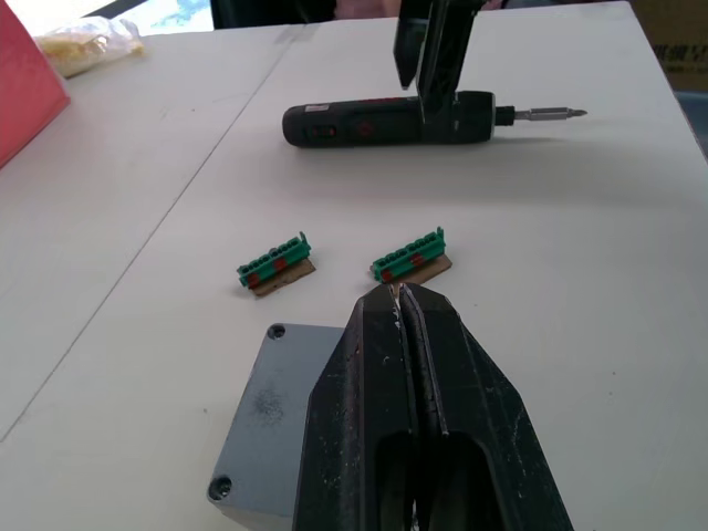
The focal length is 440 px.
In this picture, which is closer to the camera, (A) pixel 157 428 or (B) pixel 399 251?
(A) pixel 157 428

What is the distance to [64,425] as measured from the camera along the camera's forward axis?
0.234 m

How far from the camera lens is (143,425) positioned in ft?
0.743

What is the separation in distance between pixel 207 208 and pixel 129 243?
63 millimetres

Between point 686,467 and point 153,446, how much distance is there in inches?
9.48

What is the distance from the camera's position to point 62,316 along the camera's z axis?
0.953 feet

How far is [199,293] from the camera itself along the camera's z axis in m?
0.287

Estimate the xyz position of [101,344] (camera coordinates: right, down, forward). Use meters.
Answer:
(-0.157, 0.051, 0.269)

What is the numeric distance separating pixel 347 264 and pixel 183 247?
127 millimetres

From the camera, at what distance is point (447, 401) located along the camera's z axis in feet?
0.198

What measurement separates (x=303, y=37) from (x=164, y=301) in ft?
1.406

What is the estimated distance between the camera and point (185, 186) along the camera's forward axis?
1.226ft

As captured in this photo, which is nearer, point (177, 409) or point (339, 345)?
point (339, 345)

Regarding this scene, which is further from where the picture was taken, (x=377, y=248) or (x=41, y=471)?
(x=377, y=248)

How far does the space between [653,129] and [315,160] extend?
27.0 centimetres

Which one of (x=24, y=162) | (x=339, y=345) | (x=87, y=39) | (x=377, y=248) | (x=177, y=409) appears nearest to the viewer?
(x=339, y=345)

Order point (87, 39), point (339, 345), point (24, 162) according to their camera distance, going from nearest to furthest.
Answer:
point (339, 345), point (24, 162), point (87, 39)

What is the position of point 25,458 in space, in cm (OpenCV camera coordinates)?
(-17.0, 10.3, 22.5)

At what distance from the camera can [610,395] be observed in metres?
0.202

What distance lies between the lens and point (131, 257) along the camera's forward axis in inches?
12.65

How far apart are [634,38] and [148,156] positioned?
508mm

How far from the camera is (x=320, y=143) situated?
1.227ft

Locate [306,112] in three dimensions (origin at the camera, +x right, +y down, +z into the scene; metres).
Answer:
(-0.039, -0.123, 0.361)
